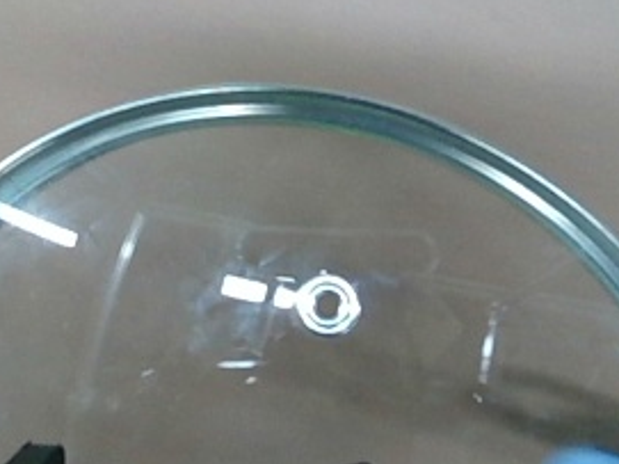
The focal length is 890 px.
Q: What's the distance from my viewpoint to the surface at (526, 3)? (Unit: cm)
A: Around 36 centimeters
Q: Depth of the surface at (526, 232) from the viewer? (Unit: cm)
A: Around 46 centimeters
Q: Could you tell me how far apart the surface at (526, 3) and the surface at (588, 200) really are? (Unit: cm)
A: Around 9 centimeters
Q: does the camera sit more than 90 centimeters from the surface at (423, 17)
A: No
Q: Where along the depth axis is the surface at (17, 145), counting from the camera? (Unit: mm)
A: Around 398 millimeters
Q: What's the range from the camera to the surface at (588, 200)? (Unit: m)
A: Around 0.38 meters
